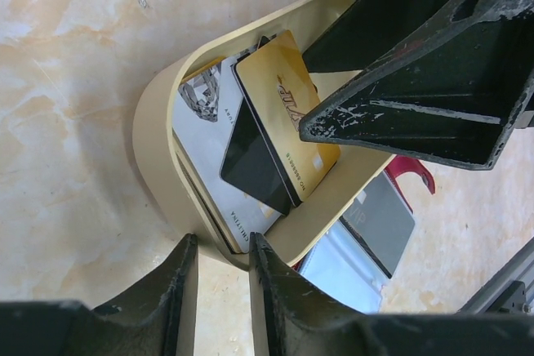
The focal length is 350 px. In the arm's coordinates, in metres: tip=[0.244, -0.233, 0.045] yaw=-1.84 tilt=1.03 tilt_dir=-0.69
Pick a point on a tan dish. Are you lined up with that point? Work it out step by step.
Tan dish: at (305, 18)
Where the gripper would land if lowered vertically: (223, 241)
Gap right in the picture: about 0.066 m
Gap up in the picture: about 0.124 m
Picture right, in the arm's axes = (cos(yaw), sin(yaw)) = (cos(-1.84), sin(-1.84)) = (-0.266, -0.964)
Picture up, in the arm's axes = (-sin(yaw), cos(yaw)) = (0.964, -0.266)
Move = gap right * picture right + gap up * picture up = 0.066 * (-0.266, -0.964) + 0.124 * (0.964, -0.266) = (0.102, -0.097) m
New position = tip + move = (0.244, -0.233) + (0.102, -0.097) = (0.346, -0.330) m
Length of the move = sqrt(0.102^2 + (-0.097)^2) = 0.141 m
Lined up (within 0.02 m)? 0.141 >= 0.02, so no
